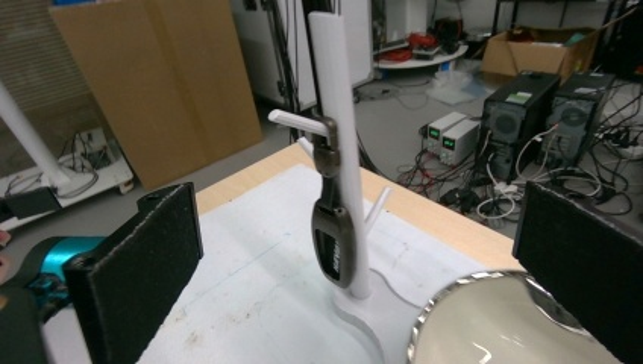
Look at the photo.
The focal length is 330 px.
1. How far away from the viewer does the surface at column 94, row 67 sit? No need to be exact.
I'd say 1.46 m.
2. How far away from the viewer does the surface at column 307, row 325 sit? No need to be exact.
I'd say 0.31 m.
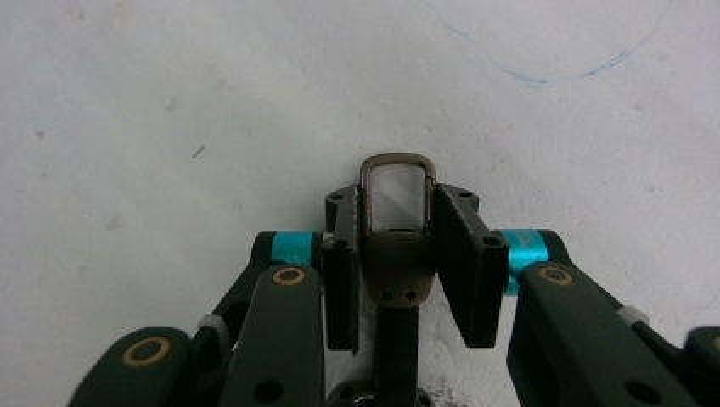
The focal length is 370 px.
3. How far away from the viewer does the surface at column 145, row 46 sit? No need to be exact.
I'd say 0.10 m.
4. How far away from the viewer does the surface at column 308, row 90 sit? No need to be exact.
I'd say 0.11 m.
